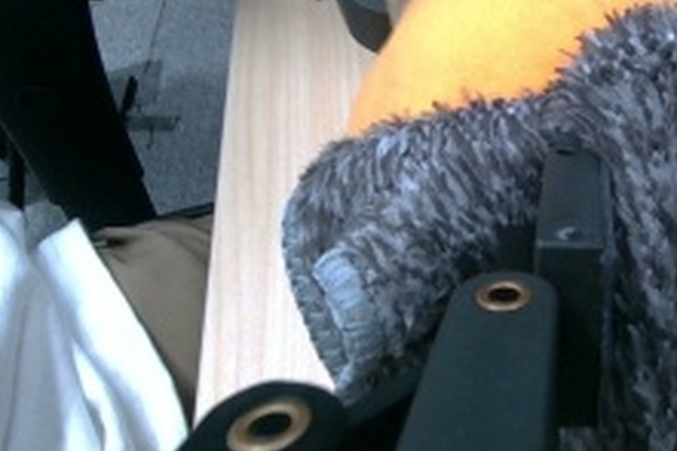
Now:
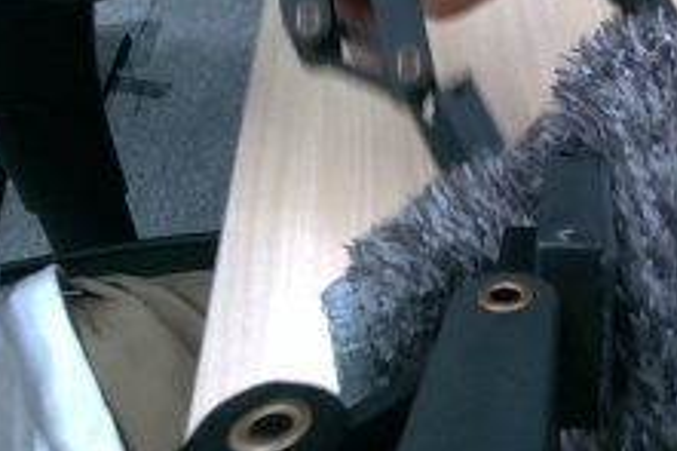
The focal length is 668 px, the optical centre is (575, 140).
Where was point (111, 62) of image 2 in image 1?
[121, 102]
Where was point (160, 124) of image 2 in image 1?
[174, 154]
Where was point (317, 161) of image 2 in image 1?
[304, 63]
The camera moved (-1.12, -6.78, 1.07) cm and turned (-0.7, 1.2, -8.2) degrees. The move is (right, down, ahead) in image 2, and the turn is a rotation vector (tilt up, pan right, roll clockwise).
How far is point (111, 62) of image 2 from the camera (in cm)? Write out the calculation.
Same point in image 1: (121, 102)
Lens distortion: small
With the camera's turn undone = (121, 102) rotated by (0.7, -1.2, 8.2) degrees = (111, 27)
Disparity in y = 27 − 62 = -35 px
Pixels from centre = 27 − 140 = -113 px
Depth = (focal length × move down − pixels from centre × move ahead) / disparity = (668 × (-6.78) − (-113) × 1.07) / (-35) = (-4529.04 − (-120.91)) / (-35) = -4408.13 / (-35) = 125.9 cm
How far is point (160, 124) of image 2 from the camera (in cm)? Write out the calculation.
Same point in image 1: (174, 154)
Lens distortion: small
With the camera's turn undone = (174, 154) rotated by (0.7, -1.2, 8.2) degrees = (157, 87)
Disparity in y = 87 − 124 = -37 px
Pixels from centre = 87 − 140 = -53 px
Depth = (focal length × move down − pixels from centre × move ahead) / disparity = (668 × (-6.78) − (-53) × 1.07) / (-37) = (-4529.04 − (-56.71)) / (-37) = -4472.33 / (-37) = 120.9 cm
